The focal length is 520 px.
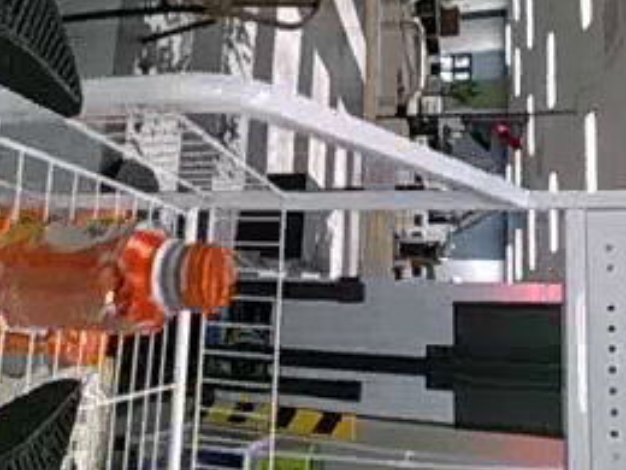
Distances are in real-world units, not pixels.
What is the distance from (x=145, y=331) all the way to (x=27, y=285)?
6.7 cm

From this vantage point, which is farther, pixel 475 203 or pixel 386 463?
pixel 386 463

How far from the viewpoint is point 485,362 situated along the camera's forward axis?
4.247ft

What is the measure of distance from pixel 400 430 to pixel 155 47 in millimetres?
1785

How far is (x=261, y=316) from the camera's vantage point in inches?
85.25

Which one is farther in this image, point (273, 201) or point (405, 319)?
point (405, 319)

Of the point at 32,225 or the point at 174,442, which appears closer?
the point at 32,225

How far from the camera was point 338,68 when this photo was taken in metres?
5.39

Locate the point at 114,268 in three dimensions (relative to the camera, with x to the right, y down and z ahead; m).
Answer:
(-0.100, 0.017, 0.259)

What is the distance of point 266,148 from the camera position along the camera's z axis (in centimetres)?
341.8

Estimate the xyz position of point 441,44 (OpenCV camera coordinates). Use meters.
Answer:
(1.994, -2.953, 8.233)

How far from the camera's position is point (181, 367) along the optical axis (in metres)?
0.49

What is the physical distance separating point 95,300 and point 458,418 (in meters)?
1.27

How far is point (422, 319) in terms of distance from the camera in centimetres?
186.0

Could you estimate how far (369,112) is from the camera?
6.64 metres

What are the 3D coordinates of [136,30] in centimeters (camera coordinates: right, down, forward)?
(-66.9, -77.4, 195.0)

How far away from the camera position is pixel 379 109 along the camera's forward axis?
279.01 inches

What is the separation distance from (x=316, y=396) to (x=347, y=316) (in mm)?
374

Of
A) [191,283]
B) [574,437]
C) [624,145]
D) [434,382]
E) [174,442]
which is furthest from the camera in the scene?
[624,145]

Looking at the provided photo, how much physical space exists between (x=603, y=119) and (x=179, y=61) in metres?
4.27

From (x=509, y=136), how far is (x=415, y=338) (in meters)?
6.25

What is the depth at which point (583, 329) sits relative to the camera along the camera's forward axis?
41.9 centimetres

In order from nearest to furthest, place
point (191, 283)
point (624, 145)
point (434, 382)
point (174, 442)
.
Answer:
1. point (191, 283)
2. point (174, 442)
3. point (434, 382)
4. point (624, 145)
